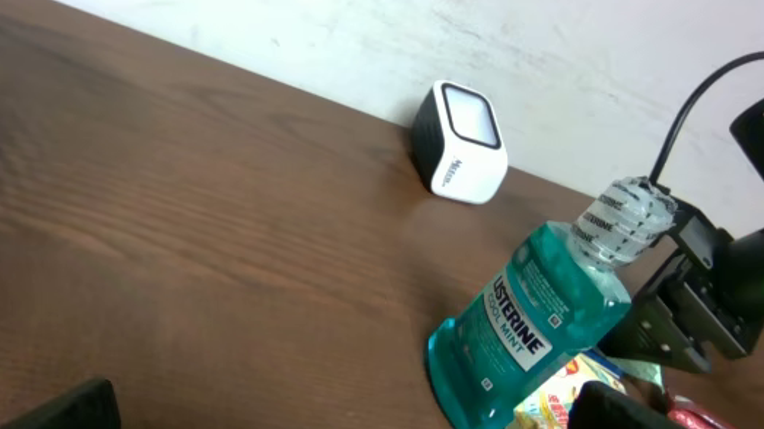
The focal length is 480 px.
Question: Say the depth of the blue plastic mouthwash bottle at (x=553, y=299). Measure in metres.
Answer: Approximately 0.242 m.

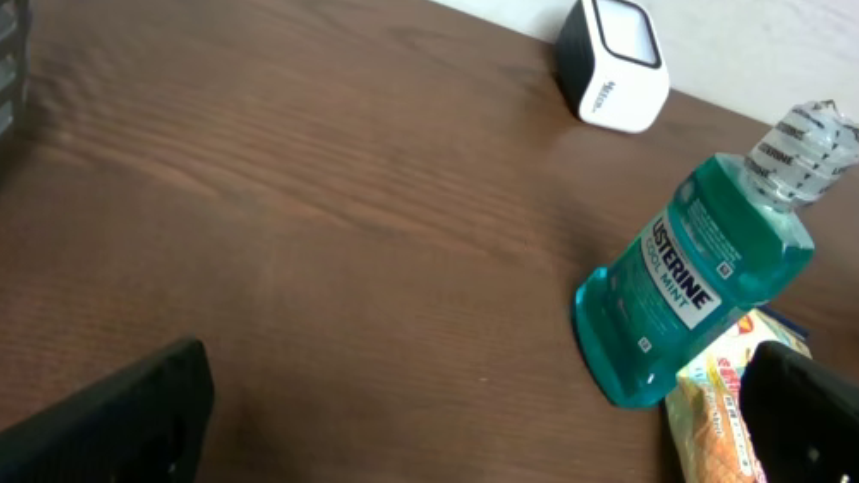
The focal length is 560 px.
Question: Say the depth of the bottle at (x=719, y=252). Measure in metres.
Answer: Approximately 0.244 m.

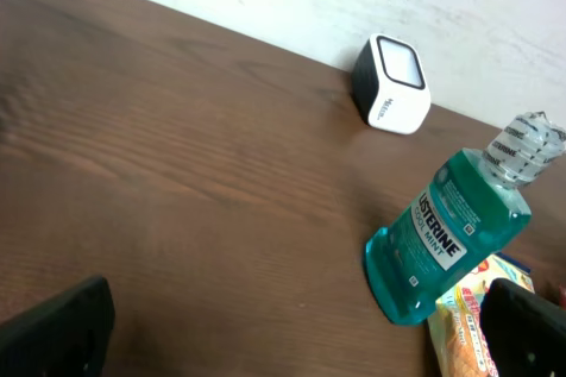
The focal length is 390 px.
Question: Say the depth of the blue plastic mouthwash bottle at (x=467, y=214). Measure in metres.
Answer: Approximately 0.242 m.

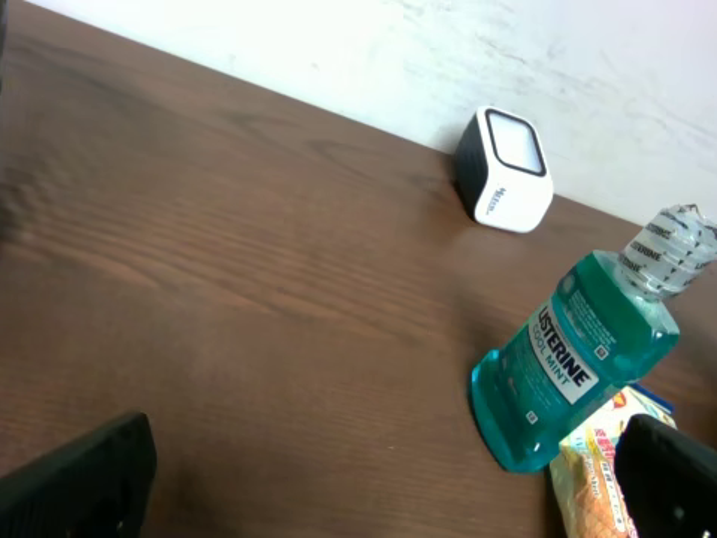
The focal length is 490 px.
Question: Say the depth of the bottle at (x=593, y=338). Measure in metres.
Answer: Approximately 0.245 m.

